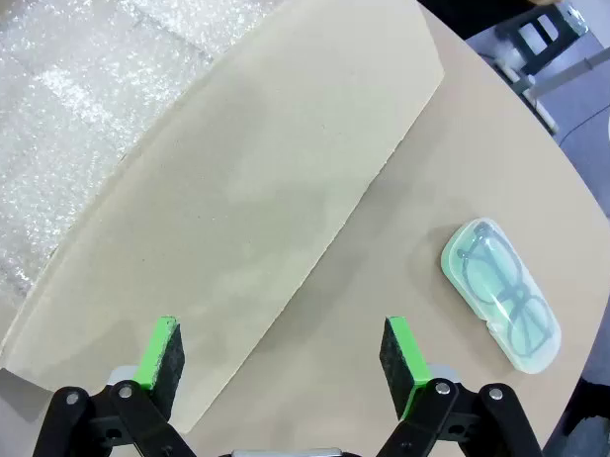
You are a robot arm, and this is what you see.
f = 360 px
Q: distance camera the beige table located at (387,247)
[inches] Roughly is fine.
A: 10 in
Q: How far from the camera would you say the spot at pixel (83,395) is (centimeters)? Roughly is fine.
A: 8 cm
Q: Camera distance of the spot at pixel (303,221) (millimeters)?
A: 208 mm
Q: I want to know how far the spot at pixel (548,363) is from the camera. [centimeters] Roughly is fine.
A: 27 cm
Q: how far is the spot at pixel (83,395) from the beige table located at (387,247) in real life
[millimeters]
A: 225 mm
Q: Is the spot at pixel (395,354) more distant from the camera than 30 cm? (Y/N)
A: N
